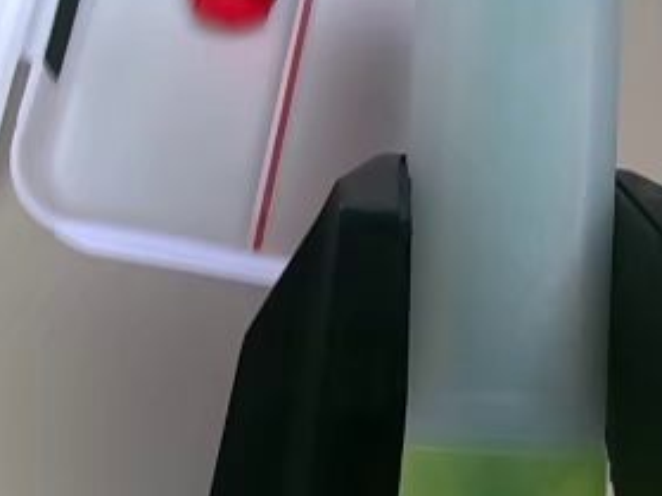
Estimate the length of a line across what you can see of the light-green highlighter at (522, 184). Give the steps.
True size ≈ 2.3 cm
Opposite edges: (410, 181), (612, 187)
Size in pixels = √((612 − 410)² + (187 − 181)²) = 202 px
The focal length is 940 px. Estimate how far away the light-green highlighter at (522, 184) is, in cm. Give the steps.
Distance = focal length × true size ÷ size in pixels = 940 × 2.3 ÷ 202 = 10.7 cm
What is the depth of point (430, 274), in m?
0.104
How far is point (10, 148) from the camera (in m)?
0.181
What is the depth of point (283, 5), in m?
0.195
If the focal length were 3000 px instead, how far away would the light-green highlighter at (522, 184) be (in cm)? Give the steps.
Distance = focal length × true size ÷ size in pixels = 3000 × 2.3 ÷ 202 = 34.2 cm
